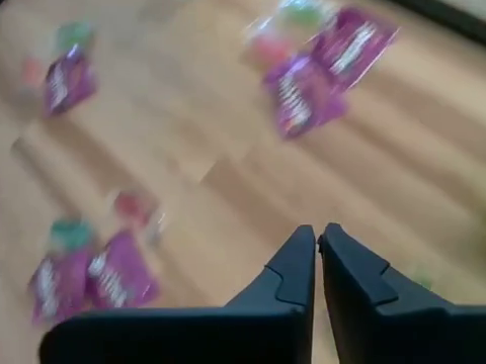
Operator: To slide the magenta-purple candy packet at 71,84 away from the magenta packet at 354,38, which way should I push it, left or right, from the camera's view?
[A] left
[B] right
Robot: [A] left
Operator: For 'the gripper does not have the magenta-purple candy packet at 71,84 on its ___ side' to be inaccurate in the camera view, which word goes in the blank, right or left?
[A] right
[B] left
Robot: [B] left
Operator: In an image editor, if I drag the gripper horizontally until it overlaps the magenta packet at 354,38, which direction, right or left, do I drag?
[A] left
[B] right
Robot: [B] right
